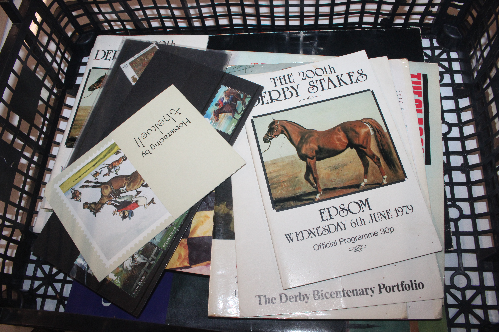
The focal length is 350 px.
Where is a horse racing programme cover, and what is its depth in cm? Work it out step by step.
Position in the image: (334, 172)
Edges: (304, 64), (363, 270)
Size in pixels = sqrt((363 - 304)^2 + (270 - 64)^2) = 214 px
True size ≈ 20.8 cm
Distance = focal length * true size / size in pixels = 350 * 20.8 / 214 = 34.0 cm
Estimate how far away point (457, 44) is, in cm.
39.3
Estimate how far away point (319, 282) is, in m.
0.322
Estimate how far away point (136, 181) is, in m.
0.348
